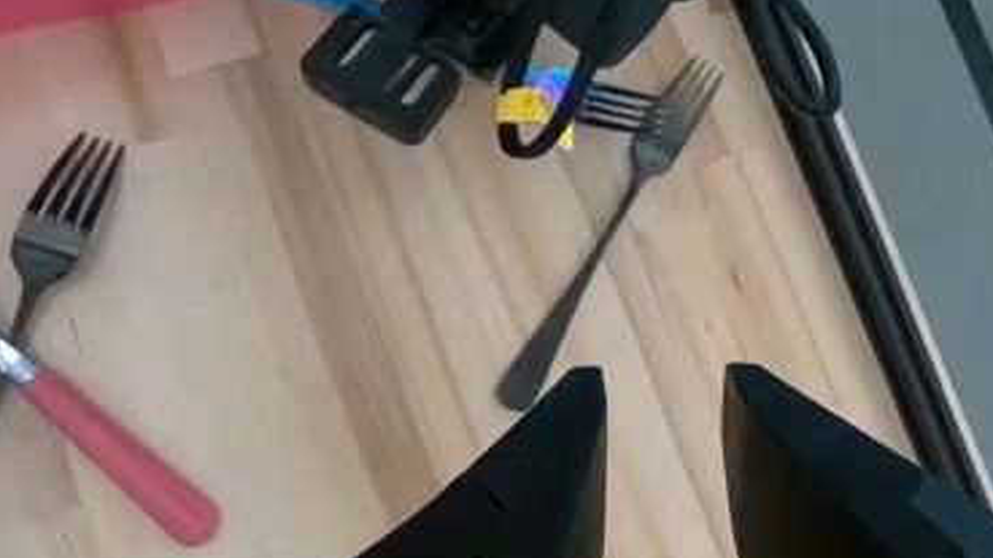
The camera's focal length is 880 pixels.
how far left or right do the fingers have to go to be in line with the dark fork near (597, 243)
left: 0.7cm

Estimate how much forward motion is left before the fingertips draw even with the dark fork near (597, 243).
A) 60.1cm B) 32.5cm
B

